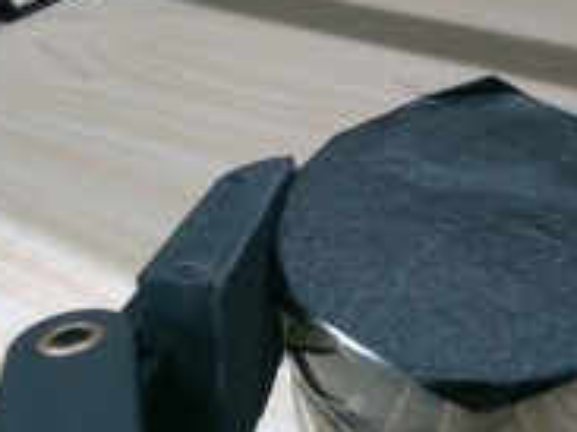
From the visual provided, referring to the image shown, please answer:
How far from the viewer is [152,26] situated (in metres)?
0.415

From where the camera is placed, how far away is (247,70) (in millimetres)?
359

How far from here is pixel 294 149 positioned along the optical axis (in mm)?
299

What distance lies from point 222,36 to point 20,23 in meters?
0.132

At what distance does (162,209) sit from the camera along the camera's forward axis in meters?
0.280

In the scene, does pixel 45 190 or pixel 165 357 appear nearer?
pixel 165 357

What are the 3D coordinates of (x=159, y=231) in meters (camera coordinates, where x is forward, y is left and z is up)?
(0.269, 0.046, -0.005)

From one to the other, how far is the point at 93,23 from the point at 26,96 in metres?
0.085

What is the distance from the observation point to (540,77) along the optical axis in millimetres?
317

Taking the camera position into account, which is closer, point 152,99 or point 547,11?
point 152,99

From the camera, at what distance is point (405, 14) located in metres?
0.389

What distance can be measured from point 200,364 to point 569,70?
302 mm

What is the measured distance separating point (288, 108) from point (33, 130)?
11.7cm

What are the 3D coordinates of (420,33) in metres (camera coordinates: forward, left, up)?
(0.368, -0.073, 0.101)

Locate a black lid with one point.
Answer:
(496,241)

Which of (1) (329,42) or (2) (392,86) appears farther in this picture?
(1) (329,42)

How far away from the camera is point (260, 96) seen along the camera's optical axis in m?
0.337

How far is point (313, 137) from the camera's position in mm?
303
